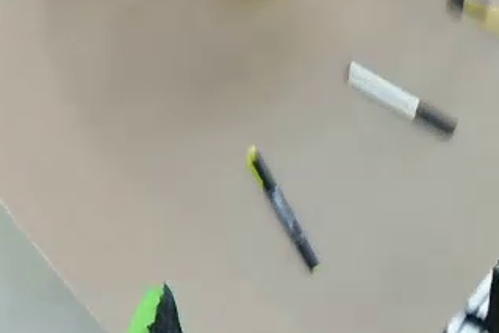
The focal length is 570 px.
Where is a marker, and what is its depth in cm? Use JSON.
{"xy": [362, 80], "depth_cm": 62.1}
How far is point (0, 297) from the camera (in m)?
1.20
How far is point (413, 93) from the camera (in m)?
0.63
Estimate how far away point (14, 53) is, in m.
0.55
